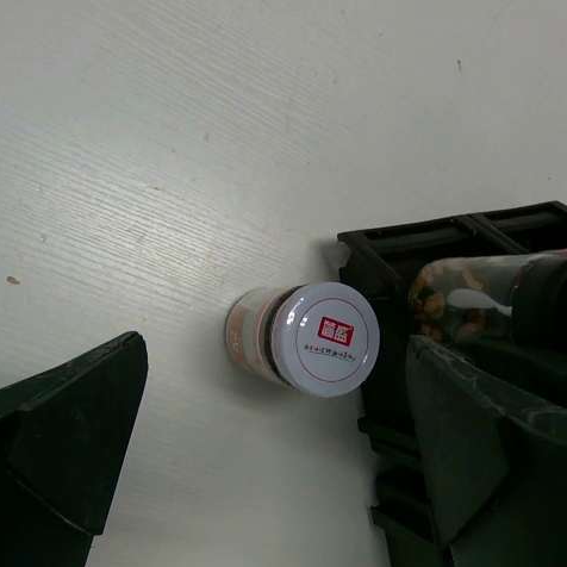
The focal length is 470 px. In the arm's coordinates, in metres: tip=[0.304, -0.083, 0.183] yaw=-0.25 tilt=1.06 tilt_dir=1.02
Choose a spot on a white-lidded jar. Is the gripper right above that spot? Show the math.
White-lidded jar: pixel (309, 338)
Going straight down, the gripper lands at: (160, 339)
Gap right in the picture ≈ 0.055 m
Gap up in the picture ≈ 0.002 m
Picture right, in the arm's axes = (cos(yaw), sin(yaw)) = (cos(-0.25), sin(-0.25)) = (0.969, -0.247)
Picture up, in the arm's axes = (-sin(yaw), cos(yaw)) = (0.247, 0.969)
Move = gap right · picture right + gap up · picture up = 0.055 · (0.969, -0.247) + 0.002 · (0.247, 0.969) = (0.054, -0.012) m
Goal = tip + move = (0.304, -0.083) + (0.054, -0.012) = (0.358, -0.095) m
Length of the move = √(0.054² + (-0.012)²) = 0.055 m
Lined up (within 0.02 m)? 0.055 ≥ 0.02, so no
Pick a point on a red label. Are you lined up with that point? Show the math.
Red label: pixel (332, 330)
Going straight down, the gripper lands at: (160, 339)
Gap right in the picture ≈ 0.070 m
Gap up in the picture ≈ 0.006 m
Picture right, in the arm's axes = (cos(yaw), sin(yaw)) = (cos(-0.25), sin(-0.25)) = (0.969, -0.247)
Picture up, in the arm's axes = (-sin(yaw), cos(yaw)) = (0.247, 0.969)
Move = gap right · picture right + gap up · picture up = 0.070 · (0.969, -0.247) + 0.006 · (0.247, 0.969) = (0.069, -0.011) m
Goal = tip + move = (0.304, -0.083) + (0.069, -0.011) = (0.373, -0.094) m
Length of the move = √(0.069² + (-0.011)²) = 0.070 m
Lined up (within 0.02 m)? 0.070 ≥ 0.02, so no
